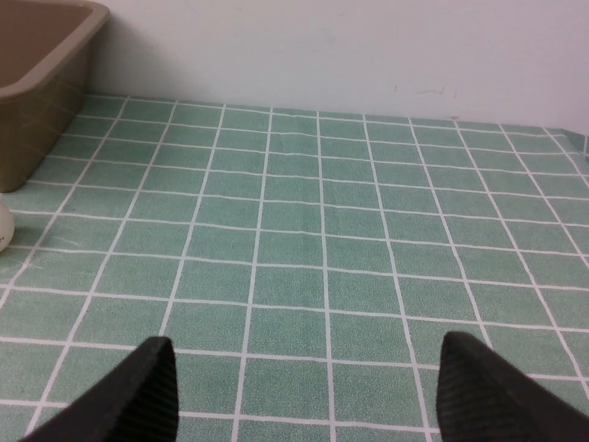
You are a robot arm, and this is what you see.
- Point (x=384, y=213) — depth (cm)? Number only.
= 42.4
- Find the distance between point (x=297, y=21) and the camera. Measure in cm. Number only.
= 50.4
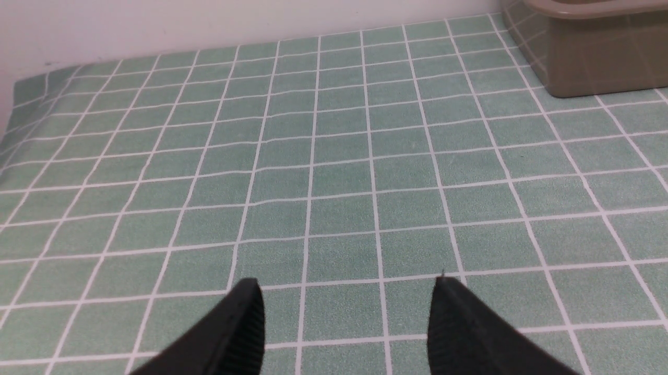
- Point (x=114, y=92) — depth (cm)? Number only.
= 51.0
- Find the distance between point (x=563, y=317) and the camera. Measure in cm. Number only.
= 25.3
